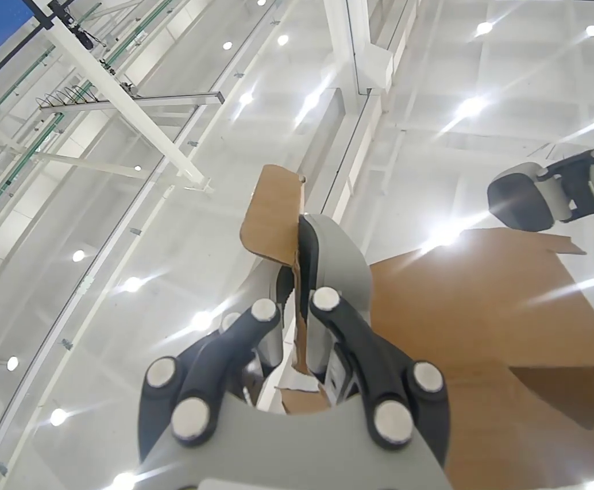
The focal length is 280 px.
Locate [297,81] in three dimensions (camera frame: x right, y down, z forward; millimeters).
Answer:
(77, -2953, 4817)

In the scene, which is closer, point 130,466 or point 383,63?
point 130,466

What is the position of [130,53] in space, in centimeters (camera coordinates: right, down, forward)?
(-300.2, -349.7, 462.2)

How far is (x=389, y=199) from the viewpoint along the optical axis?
408.6cm

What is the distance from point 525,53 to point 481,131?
1.477 m

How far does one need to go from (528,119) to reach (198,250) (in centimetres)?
492.4

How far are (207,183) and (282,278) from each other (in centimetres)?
441.4

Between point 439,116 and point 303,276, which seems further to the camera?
point 439,116

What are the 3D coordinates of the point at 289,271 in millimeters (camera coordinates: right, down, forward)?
(-1, 10, 110)

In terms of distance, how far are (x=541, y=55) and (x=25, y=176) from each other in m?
8.087

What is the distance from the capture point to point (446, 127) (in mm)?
4022

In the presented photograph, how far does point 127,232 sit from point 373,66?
4524mm

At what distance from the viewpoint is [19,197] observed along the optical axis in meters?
3.959

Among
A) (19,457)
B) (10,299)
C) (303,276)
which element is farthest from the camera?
(10,299)

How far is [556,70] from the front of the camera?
3577 millimetres

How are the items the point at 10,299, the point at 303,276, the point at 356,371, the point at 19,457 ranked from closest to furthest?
the point at 356,371, the point at 303,276, the point at 19,457, the point at 10,299

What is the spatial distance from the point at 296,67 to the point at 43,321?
5.862 m

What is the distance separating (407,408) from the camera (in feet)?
0.209

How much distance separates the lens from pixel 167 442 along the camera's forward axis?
58 millimetres

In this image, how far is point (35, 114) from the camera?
13.417 feet

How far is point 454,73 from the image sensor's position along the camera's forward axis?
4187 millimetres

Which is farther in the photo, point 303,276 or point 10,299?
point 10,299

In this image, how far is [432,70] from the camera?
4.352 metres
